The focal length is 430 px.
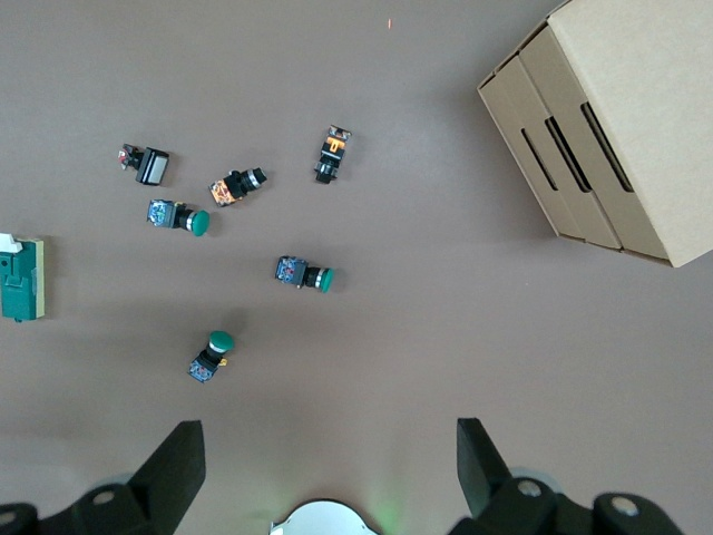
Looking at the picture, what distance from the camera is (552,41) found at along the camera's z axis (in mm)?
358

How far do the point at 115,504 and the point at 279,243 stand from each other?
55.1cm

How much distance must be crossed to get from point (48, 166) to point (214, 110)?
0.867 feet

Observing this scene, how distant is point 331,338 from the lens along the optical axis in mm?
665

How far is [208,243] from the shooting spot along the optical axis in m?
0.643

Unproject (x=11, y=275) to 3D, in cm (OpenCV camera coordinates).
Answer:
(-50.3, 0.9, 61.9)

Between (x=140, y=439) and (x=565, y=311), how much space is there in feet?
2.326

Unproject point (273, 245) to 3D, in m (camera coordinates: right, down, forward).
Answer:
(-0.127, -0.035, 0.641)

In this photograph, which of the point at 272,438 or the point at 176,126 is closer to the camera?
the point at 176,126

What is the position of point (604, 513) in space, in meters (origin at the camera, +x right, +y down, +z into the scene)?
(0.054, 0.054, 0.094)

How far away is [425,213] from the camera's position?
62.4cm

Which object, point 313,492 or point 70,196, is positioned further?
point 313,492

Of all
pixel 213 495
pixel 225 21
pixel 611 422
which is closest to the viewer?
pixel 225 21

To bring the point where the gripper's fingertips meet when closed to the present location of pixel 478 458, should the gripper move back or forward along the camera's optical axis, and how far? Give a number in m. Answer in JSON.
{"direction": "back", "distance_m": 0.043}

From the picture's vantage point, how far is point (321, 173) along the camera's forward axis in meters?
0.592

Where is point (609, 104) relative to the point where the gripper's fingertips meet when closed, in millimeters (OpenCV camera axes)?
(219, -197, 190)

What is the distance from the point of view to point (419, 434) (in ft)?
2.263

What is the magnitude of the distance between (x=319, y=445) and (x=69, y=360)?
1.392 ft

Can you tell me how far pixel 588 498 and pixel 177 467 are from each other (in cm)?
78.5

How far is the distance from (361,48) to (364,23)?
3.1 cm

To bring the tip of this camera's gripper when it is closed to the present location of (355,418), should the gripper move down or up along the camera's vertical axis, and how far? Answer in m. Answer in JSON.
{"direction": "down", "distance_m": 0.179}

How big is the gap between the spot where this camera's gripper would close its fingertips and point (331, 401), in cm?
54.3

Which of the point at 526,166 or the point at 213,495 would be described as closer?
the point at 526,166

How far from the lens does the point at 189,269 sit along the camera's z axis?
651 millimetres

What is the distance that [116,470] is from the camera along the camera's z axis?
0.721 m

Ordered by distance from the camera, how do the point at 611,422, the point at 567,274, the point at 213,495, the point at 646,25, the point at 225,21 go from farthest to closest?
the point at 213,495 > the point at 611,422 > the point at 567,274 > the point at 225,21 > the point at 646,25

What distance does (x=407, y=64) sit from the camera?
587 mm
